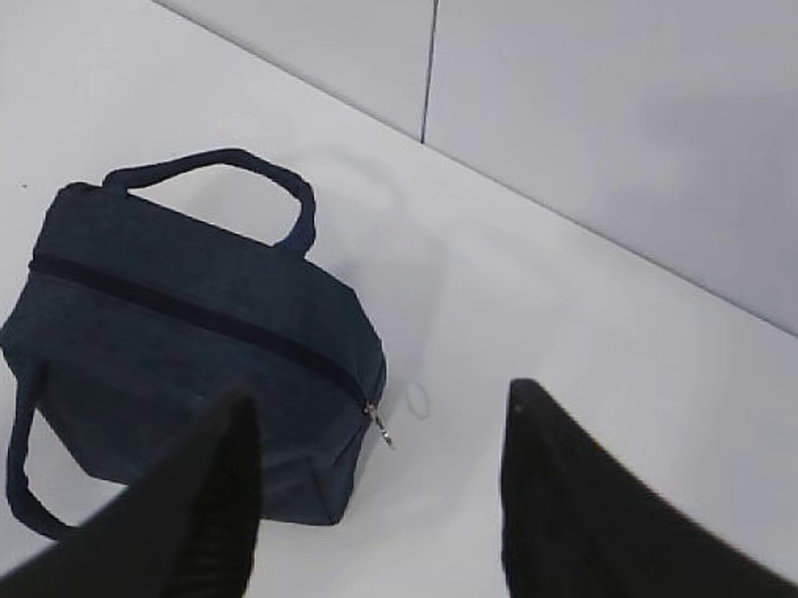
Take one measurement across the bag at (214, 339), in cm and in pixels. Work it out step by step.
Physical size ≈ 21.6 cm
Endpoints: (4, 350), (374, 332)
Size in the image = √((374 − 4)² + (350 − 332)²) = 370 px
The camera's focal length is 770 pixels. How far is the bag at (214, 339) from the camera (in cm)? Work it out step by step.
Distance from the camera = focal length × physical size / size in the image = 770 × 21.6 / 370 = 45.0 cm
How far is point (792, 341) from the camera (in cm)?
65.4
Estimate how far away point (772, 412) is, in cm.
61.8
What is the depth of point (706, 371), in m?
0.64
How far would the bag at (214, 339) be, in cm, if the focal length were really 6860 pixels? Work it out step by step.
Distance from the camera = focal length × physical size / size in the image = 6860 × 21.6 / 370 = 400.5 cm
